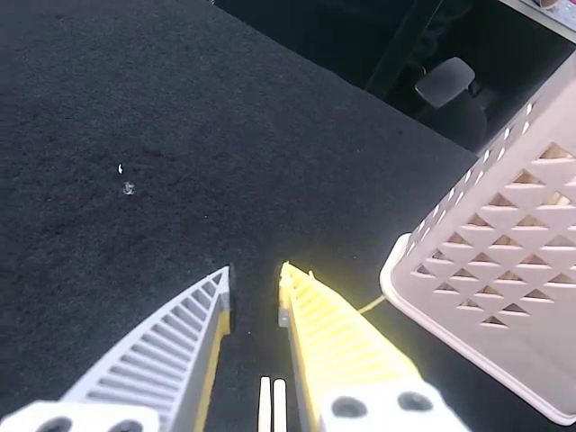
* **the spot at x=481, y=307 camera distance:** 23 cm.
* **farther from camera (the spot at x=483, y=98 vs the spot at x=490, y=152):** The spot at x=483, y=98.
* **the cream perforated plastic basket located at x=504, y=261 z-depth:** 21 cm.
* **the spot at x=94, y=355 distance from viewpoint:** 18 cm.
